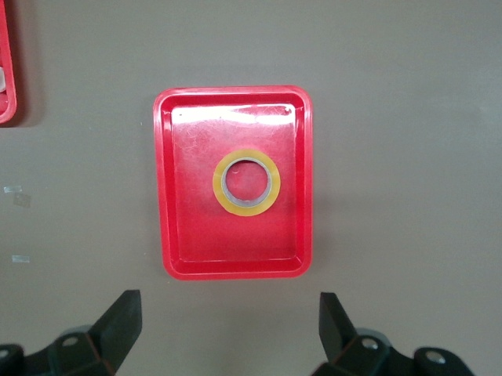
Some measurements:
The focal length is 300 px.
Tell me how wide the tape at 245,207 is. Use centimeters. roughly 11 centimeters
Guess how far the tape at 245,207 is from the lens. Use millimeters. roughly 504 millimeters
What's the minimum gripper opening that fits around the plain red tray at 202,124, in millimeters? roughly 264 millimeters
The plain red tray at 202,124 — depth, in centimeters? roughly 53 centimeters
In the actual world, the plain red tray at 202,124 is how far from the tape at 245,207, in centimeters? roughly 17 centimeters
